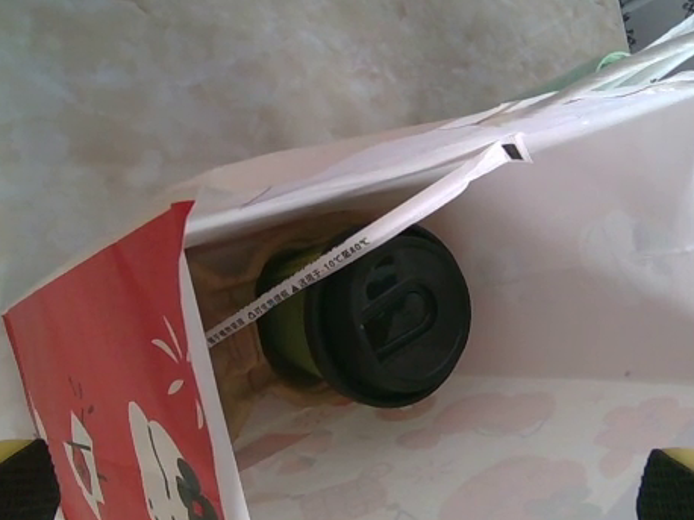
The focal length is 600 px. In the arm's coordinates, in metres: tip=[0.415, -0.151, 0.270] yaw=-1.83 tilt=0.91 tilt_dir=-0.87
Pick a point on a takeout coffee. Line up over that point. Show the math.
Takeout coffee: at (376, 320)
Going straight down, the gripper lands at: (40, 427)
Offset right in the picture ≈ 0.107 m
Offset up in the picture ≈ 0.049 m
Picture right, in the arm's axes = (cos(yaw), sin(yaw)) = (cos(-1.83), sin(-1.83)) = (-0.256, -0.967)
Picture up, in the arm's axes = (-sin(yaw), cos(yaw)) = (0.967, -0.256)
Move = offset right * picture right + offset up * picture up = 0.107 * (-0.256, -0.967) + 0.049 * (0.967, -0.256) = (0.020, -0.116) m
Goal = tip + move = (0.415, -0.151) + (0.020, -0.116) = (0.435, -0.267) m
Length of the move = sqrt(0.020^2 + (-0.116)^2) = 0.118 m
Lined up already (within 0.02 m)? 0.118 >= 0.02, so no
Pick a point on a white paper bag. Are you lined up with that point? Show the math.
White paper bag: at (596, 237)
Going straight down, the gripper lands at: (40, 427)
Offset right in the picture ≈ 0.174 m
Offset up in the picture ≈ 0.083 m
Picture right, in the arm's axes = (cos(yaw), sin(yaw)) = (cos(-1.83), sin(-1.83)) = (-0.256, -0.967)
Picture up, in the arm's axes = (-sin(yaw), cos(yaw)) = (0.967, -0.256)
Move = offset right * picture right + offset up * picture up = 0.174 * (-0.256, -0.967) + 0.083 * (0.967, -0.256) = (0.036, -0.190) m
Goal = tip + move = (0.415, -0.151) + (0.036, -0.190) = (0.451, -0.341) m
Length of the move = sqrt(0.036^2 + (-0.190)^2) = 0.193 m
Lined up (within 0.02 m)? 0.193 >= 0.02, so no
